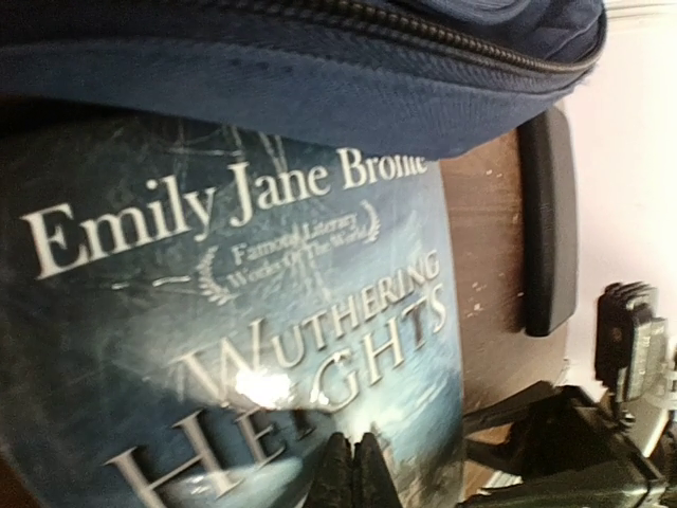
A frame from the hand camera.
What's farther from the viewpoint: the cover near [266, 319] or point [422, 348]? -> I think point [422, 348].
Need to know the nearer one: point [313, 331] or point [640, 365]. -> That would be point [313, 331].
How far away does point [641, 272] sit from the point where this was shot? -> It's about 507 millimeters away.
